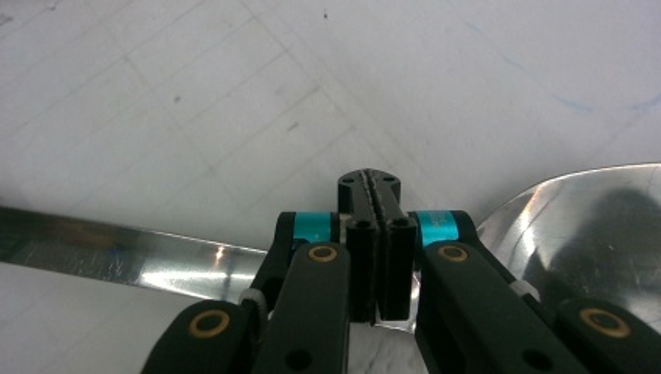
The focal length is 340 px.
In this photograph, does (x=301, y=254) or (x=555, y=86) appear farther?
(x=555, y=86)

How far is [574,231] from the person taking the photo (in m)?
0.09

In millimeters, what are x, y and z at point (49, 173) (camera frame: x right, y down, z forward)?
(-100, -4, 119)

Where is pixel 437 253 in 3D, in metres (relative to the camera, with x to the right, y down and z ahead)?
(0.021, 0.013, 0.067)

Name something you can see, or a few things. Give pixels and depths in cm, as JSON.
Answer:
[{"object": "shiny blade", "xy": [582, 234], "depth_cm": 9.3}]

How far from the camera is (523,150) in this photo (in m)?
0.11

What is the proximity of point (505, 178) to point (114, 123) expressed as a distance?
0.14 meters

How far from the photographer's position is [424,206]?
0.361ft

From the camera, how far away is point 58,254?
0.11 meters

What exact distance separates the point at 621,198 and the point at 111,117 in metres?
0.17

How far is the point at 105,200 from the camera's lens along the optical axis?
0.380 ft

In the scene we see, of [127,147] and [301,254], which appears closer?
[301,254]

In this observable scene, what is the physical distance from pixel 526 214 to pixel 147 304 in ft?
0.39

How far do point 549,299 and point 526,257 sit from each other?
1.2 centimetres

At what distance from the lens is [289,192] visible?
4.46 inches

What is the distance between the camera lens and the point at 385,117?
0.385ft

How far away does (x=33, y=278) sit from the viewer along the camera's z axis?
0.11 meters
